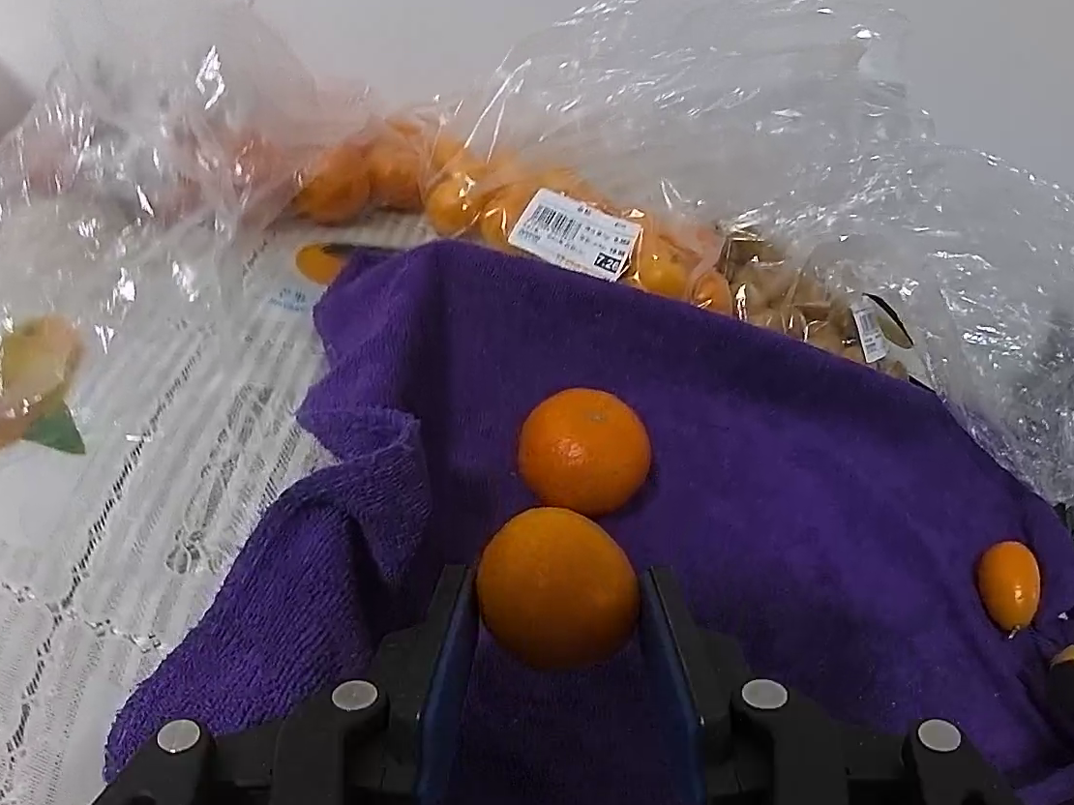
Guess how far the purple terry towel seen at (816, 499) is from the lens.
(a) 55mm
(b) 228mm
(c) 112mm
b
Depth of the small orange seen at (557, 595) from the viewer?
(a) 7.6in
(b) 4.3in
b
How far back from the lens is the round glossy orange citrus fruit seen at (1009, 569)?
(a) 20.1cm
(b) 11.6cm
a
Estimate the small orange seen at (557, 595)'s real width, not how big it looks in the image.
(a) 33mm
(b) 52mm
a
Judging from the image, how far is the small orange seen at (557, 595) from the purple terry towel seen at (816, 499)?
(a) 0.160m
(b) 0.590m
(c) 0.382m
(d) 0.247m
a
